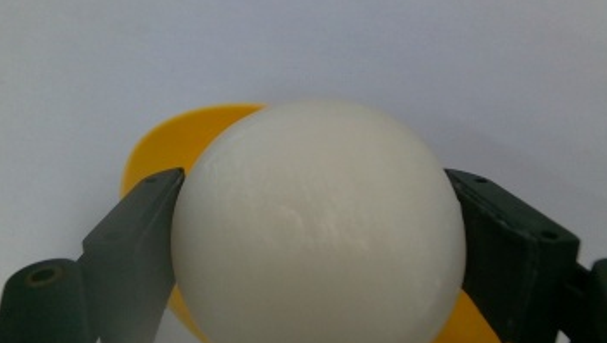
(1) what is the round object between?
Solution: the two gripper fingers
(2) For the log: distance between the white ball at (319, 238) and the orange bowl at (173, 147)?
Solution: Approx. 7.8 cm
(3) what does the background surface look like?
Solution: it's a plain, pale whitish surface.
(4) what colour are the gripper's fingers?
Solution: they're dark grey, almost black.
